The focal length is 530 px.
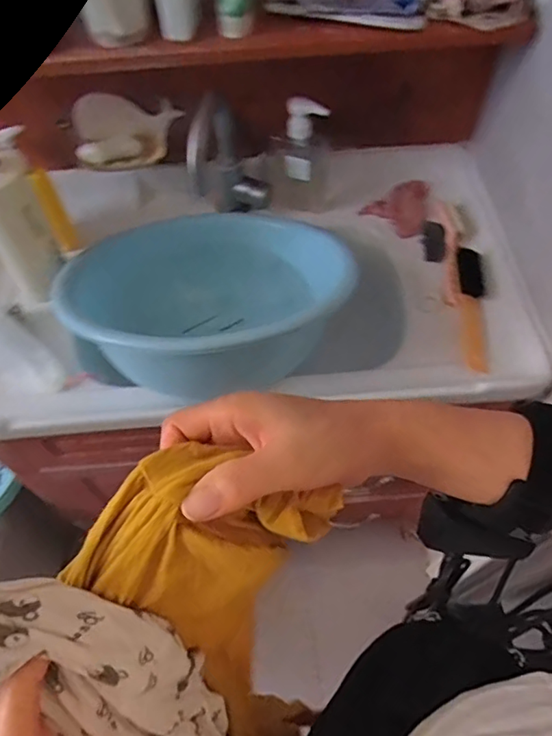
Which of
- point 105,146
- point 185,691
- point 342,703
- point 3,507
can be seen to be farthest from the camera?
point 3,507

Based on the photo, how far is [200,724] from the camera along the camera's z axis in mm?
335

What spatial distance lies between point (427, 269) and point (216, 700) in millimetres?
651

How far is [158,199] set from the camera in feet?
3.045

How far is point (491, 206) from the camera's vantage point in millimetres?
840

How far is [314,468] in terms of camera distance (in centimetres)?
26.6

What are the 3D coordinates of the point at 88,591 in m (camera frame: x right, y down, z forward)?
(-0.096, 0.114, 0.270)

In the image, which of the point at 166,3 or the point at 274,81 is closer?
the point at 166,3

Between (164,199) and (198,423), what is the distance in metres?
0.736

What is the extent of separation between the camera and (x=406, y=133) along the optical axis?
2.732ft

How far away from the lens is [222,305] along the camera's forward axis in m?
0.839

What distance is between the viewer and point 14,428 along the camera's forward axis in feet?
2.238

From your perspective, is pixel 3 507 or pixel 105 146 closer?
pixel 105 146

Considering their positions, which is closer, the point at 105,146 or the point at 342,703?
the point at 342,703

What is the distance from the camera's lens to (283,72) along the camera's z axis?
0.784 m

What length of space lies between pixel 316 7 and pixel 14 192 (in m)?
0.443

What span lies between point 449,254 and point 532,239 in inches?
4.64

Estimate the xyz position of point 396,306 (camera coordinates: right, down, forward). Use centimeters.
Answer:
(20.3, -10.3, 89.0)

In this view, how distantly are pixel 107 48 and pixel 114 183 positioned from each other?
10.09 inches

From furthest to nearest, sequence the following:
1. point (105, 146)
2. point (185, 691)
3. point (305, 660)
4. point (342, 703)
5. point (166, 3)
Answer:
point (305, 660)
point (105, 146)
point (166, 3)
point (342, 703)
point (185, 691)

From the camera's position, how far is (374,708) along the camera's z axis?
15.06 inches

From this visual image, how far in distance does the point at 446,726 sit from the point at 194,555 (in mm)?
242

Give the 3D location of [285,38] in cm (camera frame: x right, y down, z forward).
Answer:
(1.1, -40.6, 65.2)
